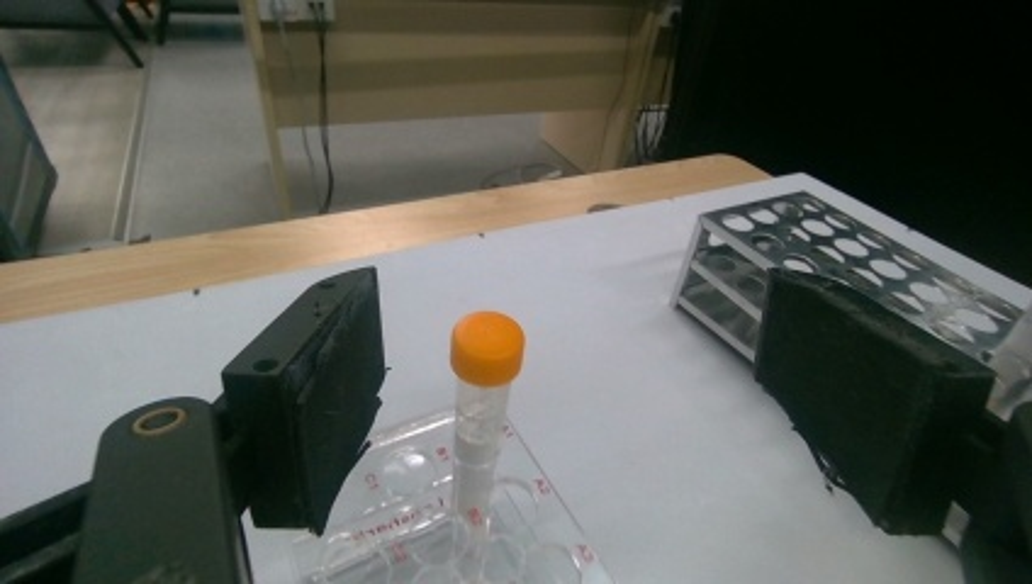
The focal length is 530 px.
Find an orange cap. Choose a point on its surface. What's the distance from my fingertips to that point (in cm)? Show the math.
Where the fingertips would meet: pixel (563, 301), depth ≈ 11.2 cm
Orange cap: pixel (485, 334), depth ≈ 14.8 cm
Forward = object depth - fingertip depth = 14.8 - 11.2 = 3.6 cm
Right of the fingertips ≈ -1.8 cm
Down from the fingertips ≈ 1.0 cm
Distance = √(forward² + right² + down²) = √(3.6² + (-1.8)² + 1.0²) = 4.1 cm
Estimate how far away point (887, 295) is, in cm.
27.2
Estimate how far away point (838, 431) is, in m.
0.080
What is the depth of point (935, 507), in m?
0.070
